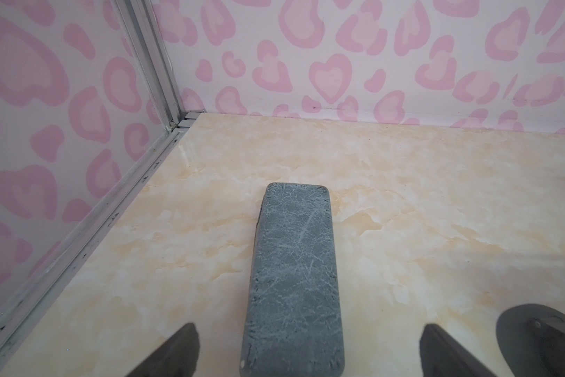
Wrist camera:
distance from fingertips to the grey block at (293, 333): 0.065 m
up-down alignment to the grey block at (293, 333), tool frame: down: 0.051 m
